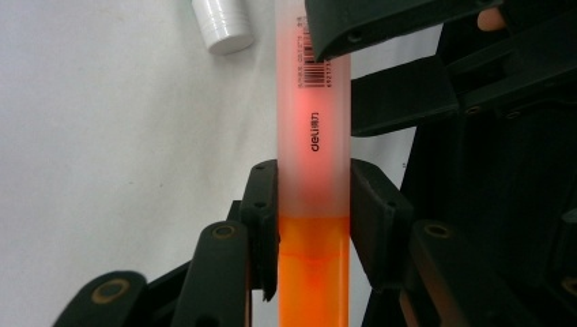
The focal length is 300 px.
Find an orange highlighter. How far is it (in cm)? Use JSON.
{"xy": [313, 83], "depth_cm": 8.2}
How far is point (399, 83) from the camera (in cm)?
11.4
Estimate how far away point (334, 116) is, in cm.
8.4
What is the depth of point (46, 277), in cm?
15.8
